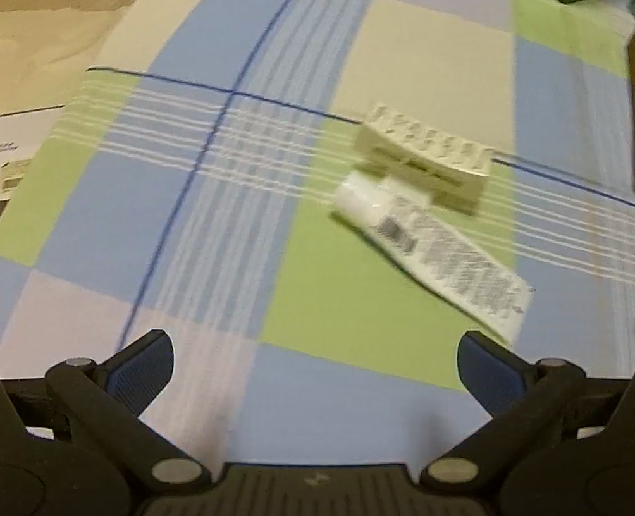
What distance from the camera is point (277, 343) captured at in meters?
0.256

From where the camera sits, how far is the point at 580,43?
16.54 inches

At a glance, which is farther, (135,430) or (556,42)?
(556,42)

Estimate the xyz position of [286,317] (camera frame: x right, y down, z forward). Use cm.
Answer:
(-1.7, 3.3, 26.3)

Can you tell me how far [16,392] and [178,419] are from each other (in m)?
0.158

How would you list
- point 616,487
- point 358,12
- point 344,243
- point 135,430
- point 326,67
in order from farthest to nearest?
point 358,12
point 326,67
point 344,243
point 135,430
point 616,487

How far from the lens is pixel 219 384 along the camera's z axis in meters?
0.242

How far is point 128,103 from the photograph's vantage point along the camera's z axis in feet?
1.047

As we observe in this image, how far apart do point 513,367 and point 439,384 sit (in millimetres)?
153

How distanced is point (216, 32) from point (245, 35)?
25 mm

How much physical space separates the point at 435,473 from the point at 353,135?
290mm

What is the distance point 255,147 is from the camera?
31.3 centimetres

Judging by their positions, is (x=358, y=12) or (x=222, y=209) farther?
(x=358, y=12)

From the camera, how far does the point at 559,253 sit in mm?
302

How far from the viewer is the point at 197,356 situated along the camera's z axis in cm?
24.7

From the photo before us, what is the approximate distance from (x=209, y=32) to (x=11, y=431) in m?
0.372

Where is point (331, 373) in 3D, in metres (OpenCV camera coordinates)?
(0.008, 0.063, 0.251)

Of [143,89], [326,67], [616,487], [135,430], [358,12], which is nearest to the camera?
[616,487]

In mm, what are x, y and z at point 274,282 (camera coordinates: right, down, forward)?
(-25, 14, 272)

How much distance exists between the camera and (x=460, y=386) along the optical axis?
254 mm

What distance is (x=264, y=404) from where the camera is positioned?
0.240 m

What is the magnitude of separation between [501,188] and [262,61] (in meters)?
0.208
